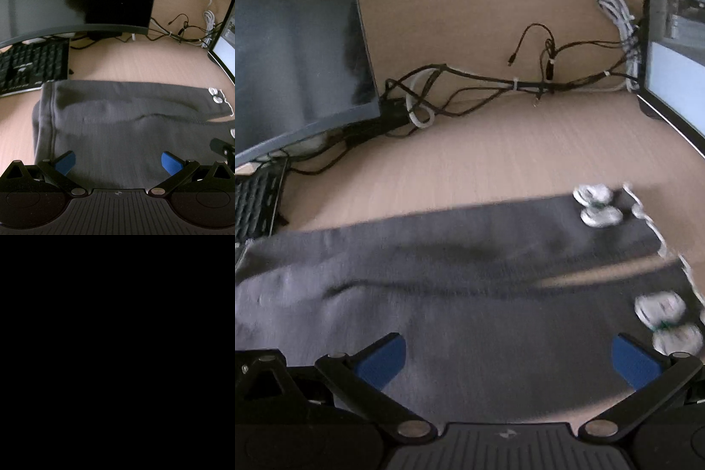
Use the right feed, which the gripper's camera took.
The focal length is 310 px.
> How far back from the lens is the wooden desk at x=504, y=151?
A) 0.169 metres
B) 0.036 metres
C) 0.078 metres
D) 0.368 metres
D
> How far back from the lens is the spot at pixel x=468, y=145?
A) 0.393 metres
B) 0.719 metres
A
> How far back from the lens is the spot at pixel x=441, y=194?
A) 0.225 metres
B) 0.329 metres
B
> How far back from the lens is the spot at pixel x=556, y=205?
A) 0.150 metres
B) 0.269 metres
B
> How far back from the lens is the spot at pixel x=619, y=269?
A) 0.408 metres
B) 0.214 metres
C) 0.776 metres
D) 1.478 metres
B
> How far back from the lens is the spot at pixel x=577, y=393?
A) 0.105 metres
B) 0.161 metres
B
